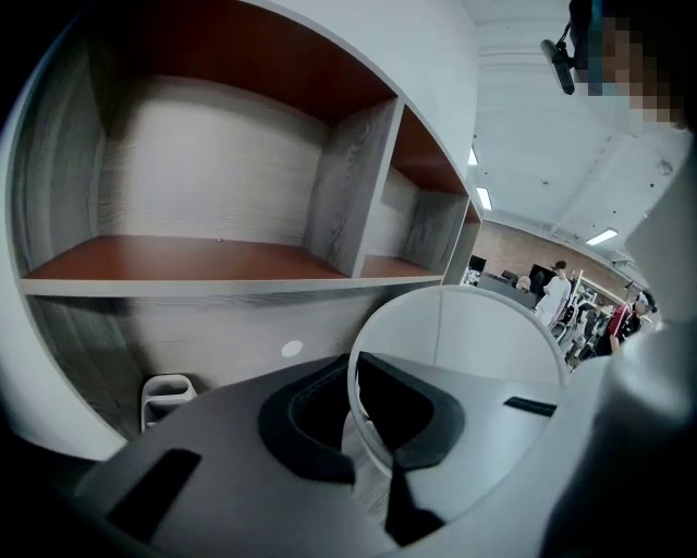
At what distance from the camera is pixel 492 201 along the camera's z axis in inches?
134.24

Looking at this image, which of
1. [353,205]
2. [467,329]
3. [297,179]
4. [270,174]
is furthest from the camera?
[297,179]

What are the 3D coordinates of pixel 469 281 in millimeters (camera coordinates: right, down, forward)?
(1968, 89, 2363)

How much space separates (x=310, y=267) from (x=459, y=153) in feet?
2.40

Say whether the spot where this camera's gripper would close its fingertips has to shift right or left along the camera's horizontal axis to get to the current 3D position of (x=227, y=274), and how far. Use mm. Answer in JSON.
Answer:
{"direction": "left", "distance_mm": 102}

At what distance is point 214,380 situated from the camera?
0.772 ft

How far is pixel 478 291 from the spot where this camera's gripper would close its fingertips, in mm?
118

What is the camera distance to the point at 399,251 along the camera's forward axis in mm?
449

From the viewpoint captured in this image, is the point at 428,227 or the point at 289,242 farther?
the point at 428,227

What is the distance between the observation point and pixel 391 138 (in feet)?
0.44

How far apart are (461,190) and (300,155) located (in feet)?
1.13

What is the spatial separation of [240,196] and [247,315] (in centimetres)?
18.6

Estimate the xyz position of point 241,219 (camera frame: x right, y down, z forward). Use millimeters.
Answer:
(-150, -78, 194)

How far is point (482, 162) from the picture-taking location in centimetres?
228.8

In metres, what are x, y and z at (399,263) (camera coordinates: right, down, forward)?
(0.112, -0.031, 0.370)

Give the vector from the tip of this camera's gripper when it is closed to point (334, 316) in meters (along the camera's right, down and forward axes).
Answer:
(-0.046, 0.044, 0.276)

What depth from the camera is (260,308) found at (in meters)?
0.26

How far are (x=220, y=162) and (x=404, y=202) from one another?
38.5 cm

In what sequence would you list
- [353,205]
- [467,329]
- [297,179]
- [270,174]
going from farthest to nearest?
[297,179] > [270,174] > [353,205] > [467,329]

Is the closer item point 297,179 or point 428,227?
point 297,179

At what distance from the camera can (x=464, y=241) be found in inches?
21.58

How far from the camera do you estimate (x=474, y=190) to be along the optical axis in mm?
3249

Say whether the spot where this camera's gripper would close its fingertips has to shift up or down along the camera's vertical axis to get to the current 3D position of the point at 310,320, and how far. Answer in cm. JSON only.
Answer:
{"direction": "down", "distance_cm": 4.4}

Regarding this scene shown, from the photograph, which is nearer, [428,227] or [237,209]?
[237,209]

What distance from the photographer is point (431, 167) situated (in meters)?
0.26

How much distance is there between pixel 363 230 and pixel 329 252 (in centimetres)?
6.1

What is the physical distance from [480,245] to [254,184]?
5976mm
